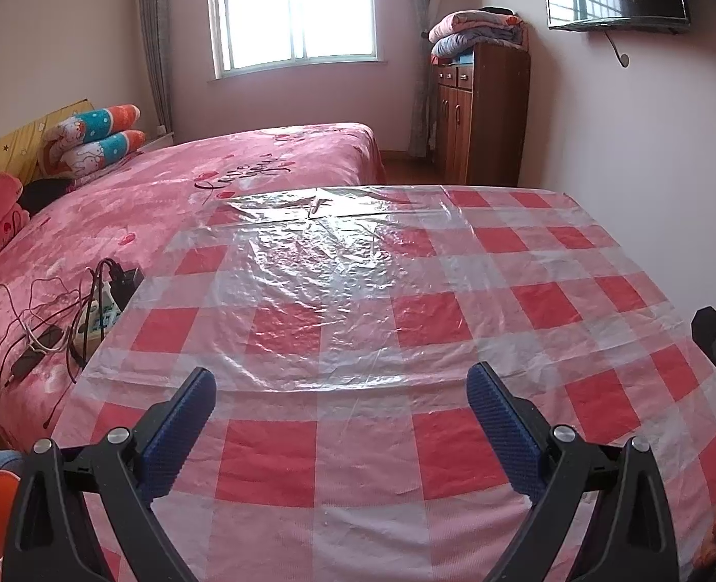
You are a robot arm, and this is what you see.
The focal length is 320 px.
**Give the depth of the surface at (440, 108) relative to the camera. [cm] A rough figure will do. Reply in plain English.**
It's roughly 190cm from the lens.

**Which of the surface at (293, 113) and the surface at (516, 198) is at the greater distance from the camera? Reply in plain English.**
The surface at (293, 113), I'd say.

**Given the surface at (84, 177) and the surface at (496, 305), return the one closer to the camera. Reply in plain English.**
Should be the surface at (496, 305).

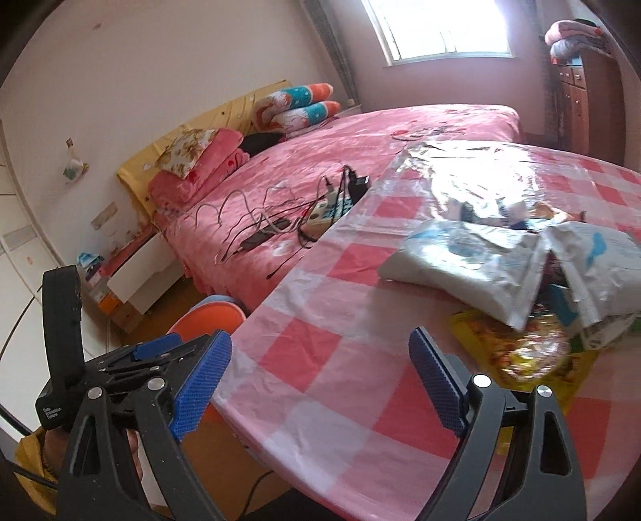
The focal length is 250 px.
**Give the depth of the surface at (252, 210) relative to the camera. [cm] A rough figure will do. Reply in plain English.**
It's roughly 80cm from the lens.

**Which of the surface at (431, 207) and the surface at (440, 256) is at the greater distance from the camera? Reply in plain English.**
The surface at (431, 207), I'd say.

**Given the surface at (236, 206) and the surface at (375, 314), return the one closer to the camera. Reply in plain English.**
Should be the surface at (375, 314).

